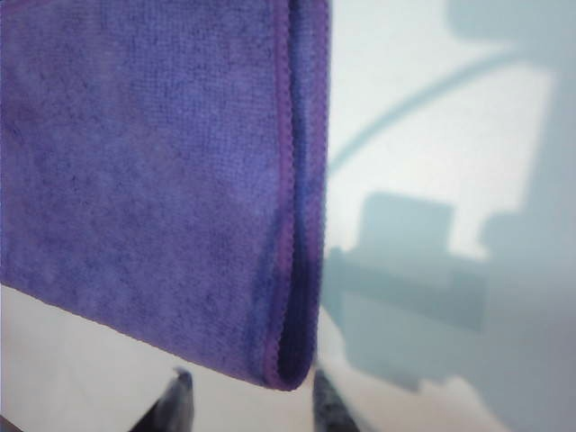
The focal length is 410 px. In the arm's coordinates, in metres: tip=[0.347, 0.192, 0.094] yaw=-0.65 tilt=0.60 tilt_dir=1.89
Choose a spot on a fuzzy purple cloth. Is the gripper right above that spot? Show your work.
Fuzzy purple cloth: pixel (165, 121)
Spot straight below the gripper: (348, 291)
Gap right in the image ~ -0.068 m
Gap up in the image ~ 0.056 m
Image right, in the arm's axes = (cos(yaw), sin(yaw)) = (cos(-0.65), sin(-0.65)) = (0.796, -0.605)
Image up, in the arm's axes = (-sin(yaw), cos(yaw)) = (0.605, 0.796)
Move = gap right * image right + gap up * image up = -0.068 * (0.796, -0.605) + 0.056 * (0.605, 0.796) = (-0.020, 0.086) m
Target = tip + move = (0.347, 0.192) + (-0.020, 0.086) = (0.327, 0.278) m
Distance to move = sqrt((-0.020)**2 + 0.086**2) = 0.088 m
Lined up (within 0.02 m)? 0.088 >= 0.02, so no
